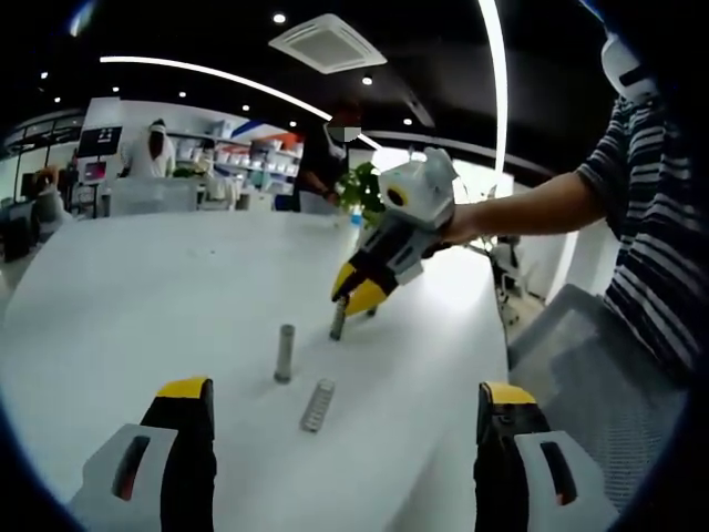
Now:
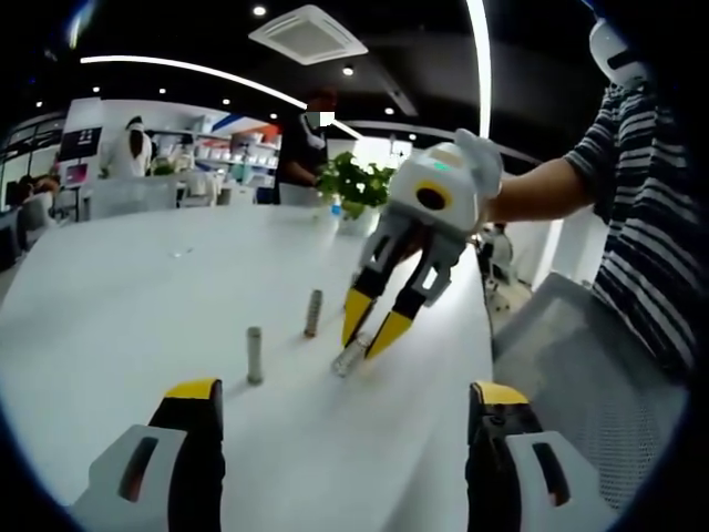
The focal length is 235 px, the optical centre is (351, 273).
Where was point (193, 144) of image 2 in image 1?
[213, 149]
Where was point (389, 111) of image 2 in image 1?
[407, 122]
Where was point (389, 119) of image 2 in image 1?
[407, 129]
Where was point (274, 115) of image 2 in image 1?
[293, 123]
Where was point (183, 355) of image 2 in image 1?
[209, 351]
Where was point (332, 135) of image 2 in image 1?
[353, 146]
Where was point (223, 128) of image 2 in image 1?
[242, 134]
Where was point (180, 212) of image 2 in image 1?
[199, 214]
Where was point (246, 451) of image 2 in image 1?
[272, 446]
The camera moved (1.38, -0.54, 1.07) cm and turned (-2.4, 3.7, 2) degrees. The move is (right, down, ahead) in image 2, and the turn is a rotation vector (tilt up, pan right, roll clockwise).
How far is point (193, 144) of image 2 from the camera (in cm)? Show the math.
Match in image 1: (213, 149)
Lens distortion: too large to triangulate
Depth by eye ≈ 332.0 cm
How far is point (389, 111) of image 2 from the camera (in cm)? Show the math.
Match in image 1: (407, 122)
Lens distortion: too large to triangulate
Depth by eye ≈ 409.6 cm
